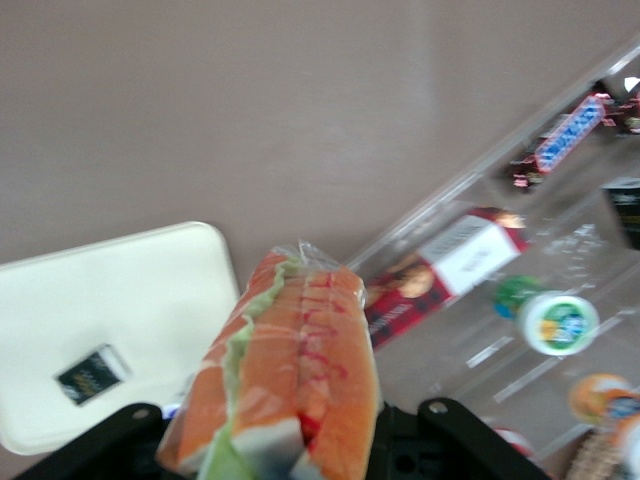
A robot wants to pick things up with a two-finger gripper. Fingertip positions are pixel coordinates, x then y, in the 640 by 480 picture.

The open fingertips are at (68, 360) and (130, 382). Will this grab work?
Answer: Yes

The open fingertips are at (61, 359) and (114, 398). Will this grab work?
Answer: Yes

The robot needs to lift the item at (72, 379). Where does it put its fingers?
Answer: [[78, 351], [110, 396]]

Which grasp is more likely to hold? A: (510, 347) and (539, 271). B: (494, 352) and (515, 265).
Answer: A

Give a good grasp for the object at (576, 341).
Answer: [[519, 350], [567, 280]]

